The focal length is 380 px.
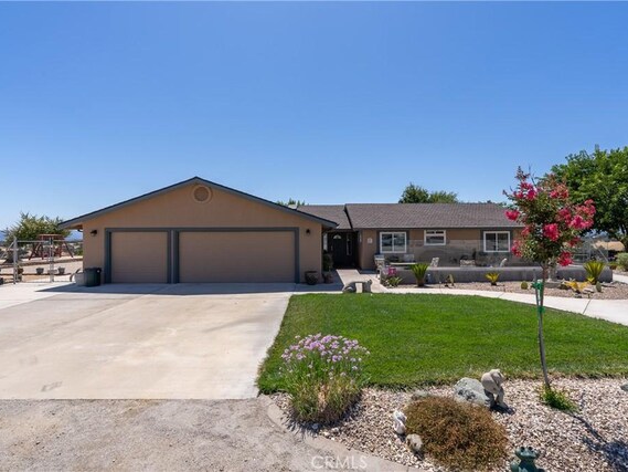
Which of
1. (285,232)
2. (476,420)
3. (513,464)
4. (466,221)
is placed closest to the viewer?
(513,464)

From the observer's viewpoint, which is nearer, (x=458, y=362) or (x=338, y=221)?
(x=458, y=362)

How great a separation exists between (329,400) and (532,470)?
185 centimetres

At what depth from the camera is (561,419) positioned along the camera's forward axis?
3.85 metres

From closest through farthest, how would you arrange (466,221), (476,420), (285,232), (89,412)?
(476,420) < (89,412) < (285,232) < (466,221)

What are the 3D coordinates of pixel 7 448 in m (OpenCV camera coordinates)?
(-2.94, 2.03, 3.64)

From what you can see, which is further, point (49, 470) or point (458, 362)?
point (458, 362)

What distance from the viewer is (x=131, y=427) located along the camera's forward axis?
3977mm

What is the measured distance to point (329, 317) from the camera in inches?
339

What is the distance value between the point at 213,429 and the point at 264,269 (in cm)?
1221

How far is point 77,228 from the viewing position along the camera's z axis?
17014mm

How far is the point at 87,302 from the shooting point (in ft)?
38.5

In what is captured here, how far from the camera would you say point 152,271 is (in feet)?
52.9

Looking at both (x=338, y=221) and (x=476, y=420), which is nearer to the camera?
(x=476, y=420)

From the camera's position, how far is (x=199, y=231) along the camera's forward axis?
16050 mm

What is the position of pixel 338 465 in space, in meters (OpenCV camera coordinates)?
(0.21, 2.02, 3.31)

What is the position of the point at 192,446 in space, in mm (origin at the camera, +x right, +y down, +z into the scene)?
(-1160, 2005, 3612)

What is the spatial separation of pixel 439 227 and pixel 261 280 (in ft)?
33.8

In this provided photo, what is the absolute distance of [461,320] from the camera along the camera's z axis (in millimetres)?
8139

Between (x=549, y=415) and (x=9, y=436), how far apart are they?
556 cm

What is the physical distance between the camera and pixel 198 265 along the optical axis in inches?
636

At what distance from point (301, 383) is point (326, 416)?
461 millimetres

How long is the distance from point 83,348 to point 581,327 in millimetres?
9440
